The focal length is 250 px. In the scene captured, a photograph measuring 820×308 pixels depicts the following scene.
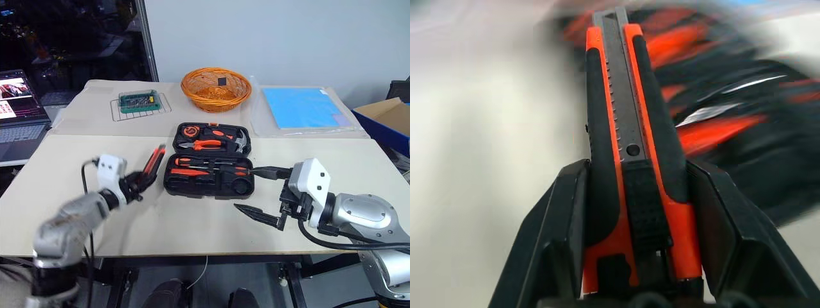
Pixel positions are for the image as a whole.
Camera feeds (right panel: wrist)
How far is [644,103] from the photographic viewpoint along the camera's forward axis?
0.107 m

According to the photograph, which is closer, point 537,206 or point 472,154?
point 537,206

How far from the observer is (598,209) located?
0.083 meters

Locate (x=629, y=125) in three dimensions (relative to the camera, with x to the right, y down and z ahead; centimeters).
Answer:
(0.7, -1.1, 10.3)

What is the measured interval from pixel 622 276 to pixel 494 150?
10.5cm

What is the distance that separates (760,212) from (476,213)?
118 millimetres

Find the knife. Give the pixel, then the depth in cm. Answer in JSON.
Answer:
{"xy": [630, 146], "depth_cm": 9.6}

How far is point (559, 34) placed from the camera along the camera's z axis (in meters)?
0.219

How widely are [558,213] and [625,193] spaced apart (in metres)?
0.027

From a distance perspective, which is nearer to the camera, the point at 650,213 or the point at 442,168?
the point at 650,213

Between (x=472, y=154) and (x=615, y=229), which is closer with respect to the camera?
(x=615, y=229)

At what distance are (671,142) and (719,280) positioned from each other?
0.161ft

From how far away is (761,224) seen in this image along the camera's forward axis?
0.199 ft

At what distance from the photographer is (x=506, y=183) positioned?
0.129 m

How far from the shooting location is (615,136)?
3.95 inches

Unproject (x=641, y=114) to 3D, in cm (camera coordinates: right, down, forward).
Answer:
(1.2, -1.7, 10.4)

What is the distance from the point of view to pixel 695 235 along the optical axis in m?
0.078

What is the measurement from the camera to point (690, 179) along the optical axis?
0.086 m
